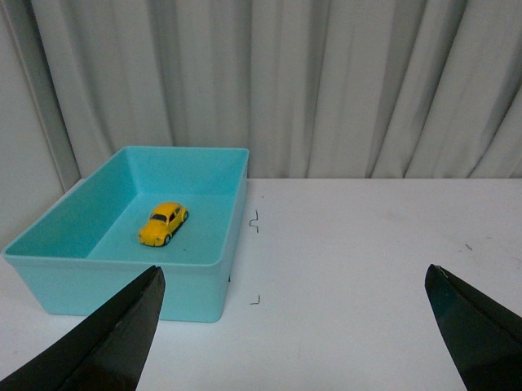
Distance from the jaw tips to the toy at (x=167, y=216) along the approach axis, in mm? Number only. 345
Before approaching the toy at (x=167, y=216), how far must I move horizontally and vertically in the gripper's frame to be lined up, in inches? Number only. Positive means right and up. -6.0, -8.0
